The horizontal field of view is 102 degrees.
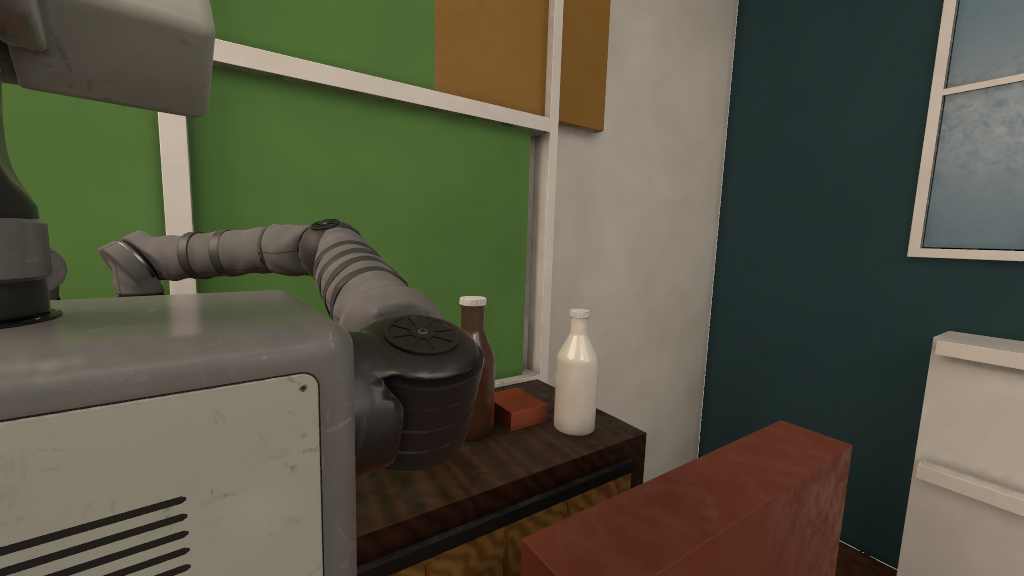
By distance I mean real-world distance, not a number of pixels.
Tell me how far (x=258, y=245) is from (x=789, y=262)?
2.268 meters

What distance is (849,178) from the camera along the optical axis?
184.7cm

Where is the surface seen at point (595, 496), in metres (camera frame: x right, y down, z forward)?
(0.199, 0.498, 0.992)

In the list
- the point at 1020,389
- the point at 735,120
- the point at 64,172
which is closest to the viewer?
the point at 64,172

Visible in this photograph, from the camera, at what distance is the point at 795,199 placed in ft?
6.650

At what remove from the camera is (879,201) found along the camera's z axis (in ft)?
5.789

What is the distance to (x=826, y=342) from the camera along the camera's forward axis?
1944mm

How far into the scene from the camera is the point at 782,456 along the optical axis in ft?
2.486

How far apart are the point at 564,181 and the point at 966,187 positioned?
4.876 ft

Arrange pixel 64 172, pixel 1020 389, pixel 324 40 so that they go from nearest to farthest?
1. pixel 64 172
2. pixel 324 40
3. pixel 1020 389

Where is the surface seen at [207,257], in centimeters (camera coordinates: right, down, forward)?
(-47.2, -4.7, 64.3)

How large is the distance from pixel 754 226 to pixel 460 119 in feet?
5.531

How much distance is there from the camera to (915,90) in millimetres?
1658

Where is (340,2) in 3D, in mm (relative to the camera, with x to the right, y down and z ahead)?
(-466, -776, 1129)

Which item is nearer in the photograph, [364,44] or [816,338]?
[364,44]

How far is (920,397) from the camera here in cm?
168.3

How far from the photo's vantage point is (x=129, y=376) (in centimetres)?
16.6

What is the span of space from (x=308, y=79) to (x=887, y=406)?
8.109ft

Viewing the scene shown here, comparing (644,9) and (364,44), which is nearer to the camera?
(364,44)

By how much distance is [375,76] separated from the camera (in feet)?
3.938

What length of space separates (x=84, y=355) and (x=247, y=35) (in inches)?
46.68

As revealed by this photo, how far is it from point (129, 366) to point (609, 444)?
3.327ft
